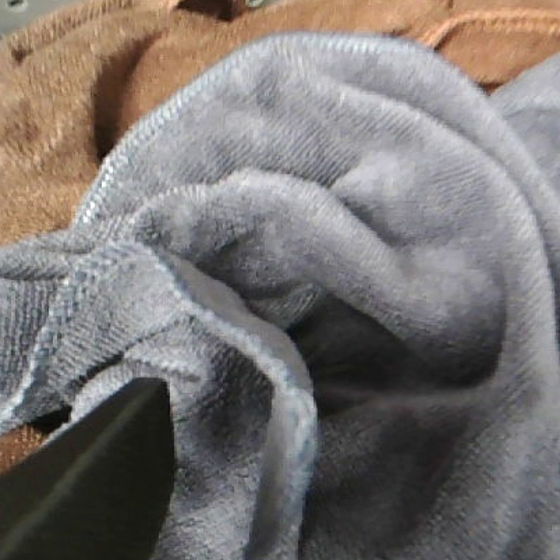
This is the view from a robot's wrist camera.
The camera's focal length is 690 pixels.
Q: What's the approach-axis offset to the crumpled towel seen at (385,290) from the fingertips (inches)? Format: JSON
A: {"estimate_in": 1.7}
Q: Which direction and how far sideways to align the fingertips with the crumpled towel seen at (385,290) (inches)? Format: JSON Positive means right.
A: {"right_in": 0.2}
